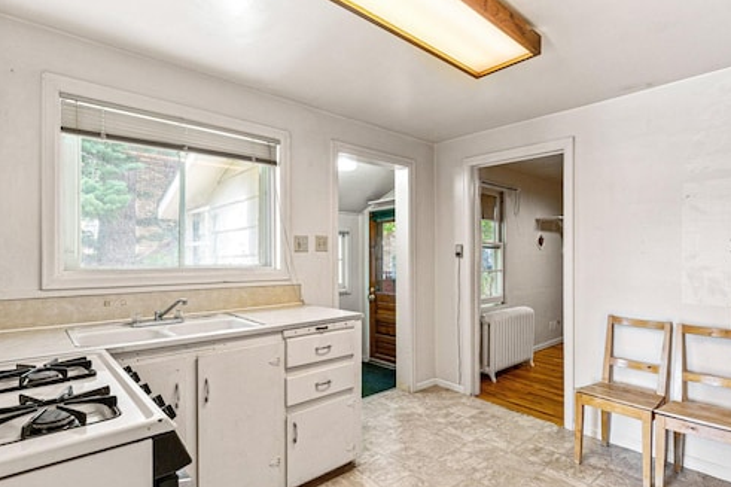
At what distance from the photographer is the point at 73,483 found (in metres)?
0.72

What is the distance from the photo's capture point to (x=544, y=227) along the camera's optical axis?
18.7 feet

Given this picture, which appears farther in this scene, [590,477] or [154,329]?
[590,477]

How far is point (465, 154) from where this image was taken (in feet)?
12.2

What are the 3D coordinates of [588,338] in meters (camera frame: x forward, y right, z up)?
(2.89, 1.57, -0.69)

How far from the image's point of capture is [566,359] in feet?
9.72

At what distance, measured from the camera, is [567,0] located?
1.81 metres

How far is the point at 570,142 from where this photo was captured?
10.0 feet

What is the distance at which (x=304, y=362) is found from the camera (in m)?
2.06

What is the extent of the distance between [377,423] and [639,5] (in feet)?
9.27

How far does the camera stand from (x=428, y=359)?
3796 mm

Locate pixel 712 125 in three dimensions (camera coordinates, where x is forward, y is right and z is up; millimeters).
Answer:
(2491, 1996, 668)

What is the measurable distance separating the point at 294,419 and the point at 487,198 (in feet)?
11.7

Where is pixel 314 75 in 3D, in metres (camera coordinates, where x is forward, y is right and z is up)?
(2.43, -0.31, 0.99)

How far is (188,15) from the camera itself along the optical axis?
72.0 inches

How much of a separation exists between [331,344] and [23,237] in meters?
1.58

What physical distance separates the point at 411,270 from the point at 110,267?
2391 millimetres

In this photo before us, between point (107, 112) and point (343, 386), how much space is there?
1960mm

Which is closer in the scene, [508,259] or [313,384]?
[313,384]

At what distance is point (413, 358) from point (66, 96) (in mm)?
3106

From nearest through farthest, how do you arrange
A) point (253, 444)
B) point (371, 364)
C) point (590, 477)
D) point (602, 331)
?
point (253, 444) < point (590, 477) < point (602, 331) < point (371, 364)

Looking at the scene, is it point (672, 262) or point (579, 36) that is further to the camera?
point (672, 262)

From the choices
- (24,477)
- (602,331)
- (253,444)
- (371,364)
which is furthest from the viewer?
(371,364)
